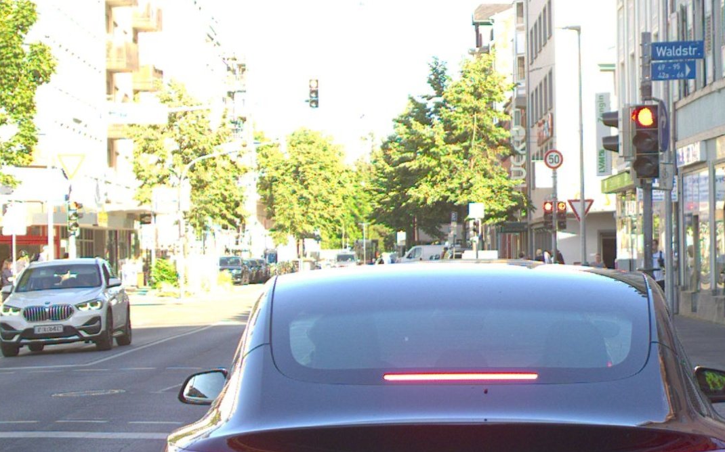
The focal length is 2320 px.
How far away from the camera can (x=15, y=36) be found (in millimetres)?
54016

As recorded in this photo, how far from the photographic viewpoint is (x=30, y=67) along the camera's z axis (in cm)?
5227

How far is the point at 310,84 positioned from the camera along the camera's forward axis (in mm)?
64662

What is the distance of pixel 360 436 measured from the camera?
5.80 m

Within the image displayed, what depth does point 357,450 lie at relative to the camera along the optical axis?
5823 millimetres
